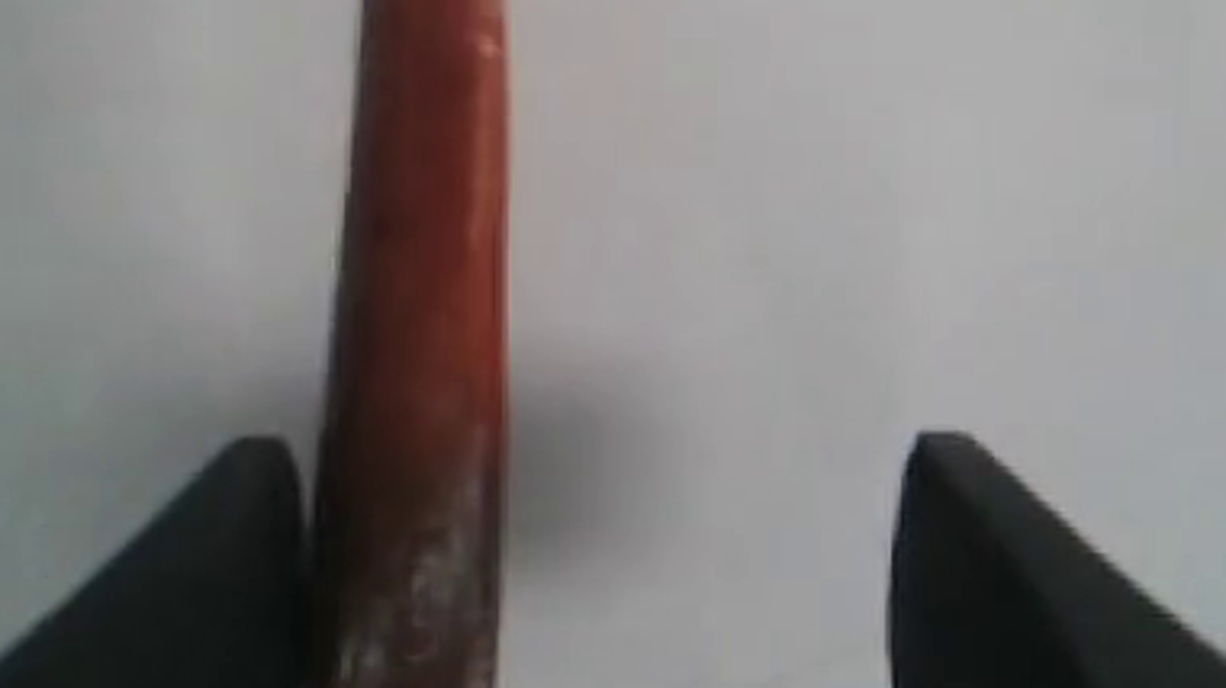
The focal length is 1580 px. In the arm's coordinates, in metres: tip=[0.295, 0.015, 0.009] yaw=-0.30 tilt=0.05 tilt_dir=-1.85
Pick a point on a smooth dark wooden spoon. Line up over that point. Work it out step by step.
Smooth dark wooden spoon: at (410, 477)
Where the gripper would land: (598, 445)
Gap right in the image ≈ -0.014 m
Gap up in the image ≈ 0.014 m (measured in the arm's xy plane; from this camera angle, the point appears below the landing spot)
Image right, in the arm's axes = (cos(yaw), sin(yaw)) = (cos(-0.30), sin(-0.30)) = (0.955, -0.296)
Image up, in the arm's axes = (-sin(yaw), cos(yaw)) = (0.296, 0.955)
Move = gap right * image right + gap up * image up = -0.014 * (0.955, -0.296) + 0.014 * (0.296, 0.955) = (-0.009, 0.018) m
New position = tip + move = (0.295, 0.015) + (-0.009, 0.018) = (0.286, 0.033) m
Length of the move = sqrt((-0.009)^2 + 0.018^2) = 0.02012 m
Lined up already (within 0.02 m)? 0.02012 >= 0.02, so no
